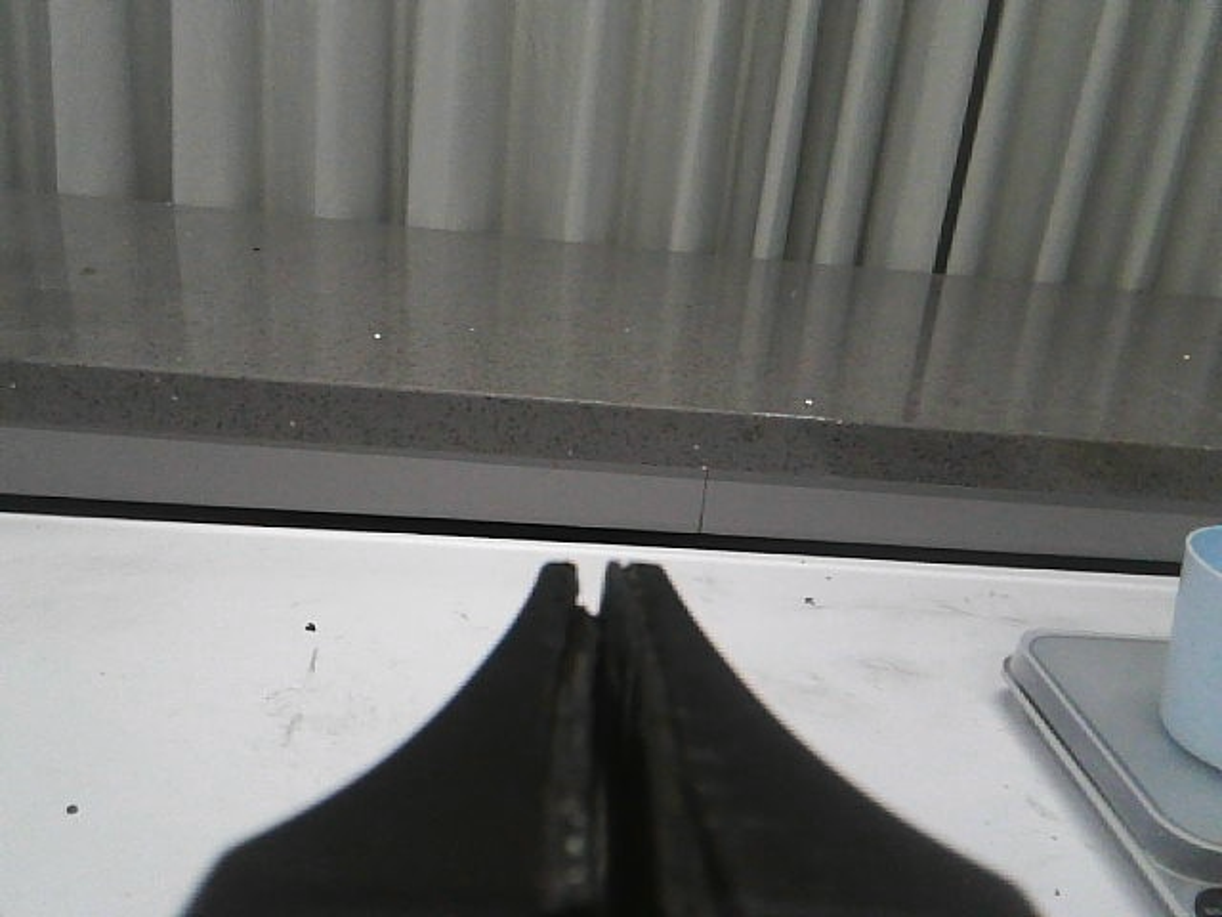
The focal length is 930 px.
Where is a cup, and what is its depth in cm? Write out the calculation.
Pixel: (1194, 658)
Endpoints: (1191, 532), (1191, 753)
Span in the image = 753 - 532 = 221 px
Real span: about 8.9 cm
Depth = focal length * real span / span in the image = 930 * 8.9 / 221 = 37.5 cm
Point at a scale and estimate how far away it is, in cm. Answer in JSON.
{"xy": [1089, 688], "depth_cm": 42.7}
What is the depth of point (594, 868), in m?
0.07
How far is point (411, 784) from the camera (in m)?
0.07
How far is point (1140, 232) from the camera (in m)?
1.21
